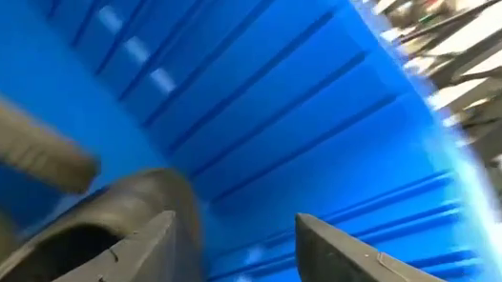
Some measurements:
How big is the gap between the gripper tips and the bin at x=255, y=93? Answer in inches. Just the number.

5.8

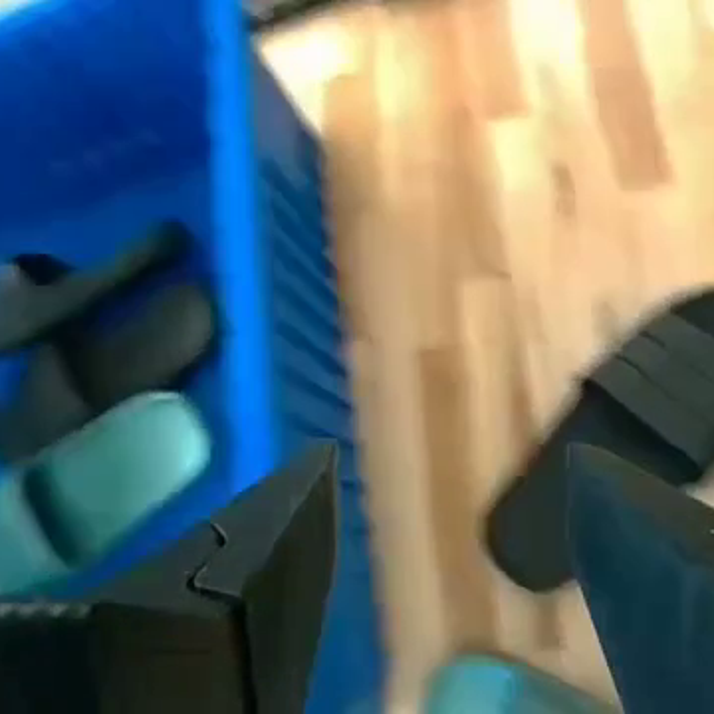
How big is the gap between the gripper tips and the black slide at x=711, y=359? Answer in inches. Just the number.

13.3

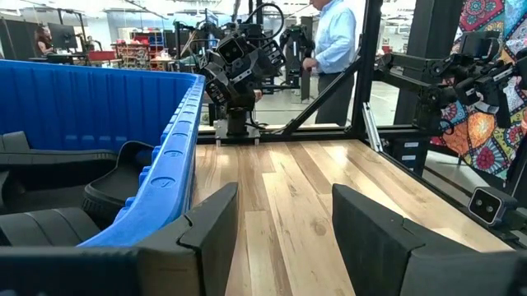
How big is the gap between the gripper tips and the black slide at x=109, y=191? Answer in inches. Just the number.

11.5

